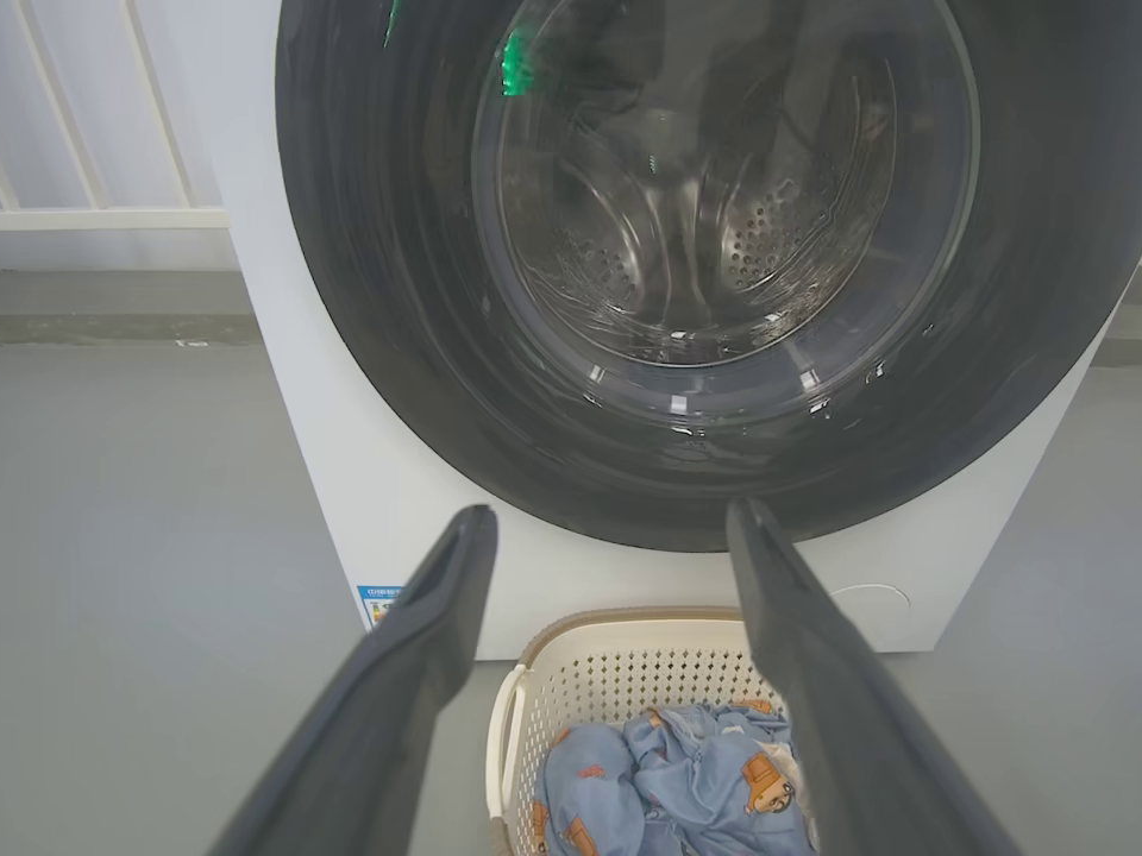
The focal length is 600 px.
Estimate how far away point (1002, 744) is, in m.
0.537
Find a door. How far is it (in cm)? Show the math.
Pixel: (391, 237)
Edge pixels: (312, 275), (1129, 275)
Apparent size = 1129 − 312 = 817 px
Actual size ≈ 45.2 cm
Depth = focal length × actual size / apparent size = 600 × 45.2 / 817 = 33.2 cm
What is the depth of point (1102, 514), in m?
0.806
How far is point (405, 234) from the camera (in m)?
0.330
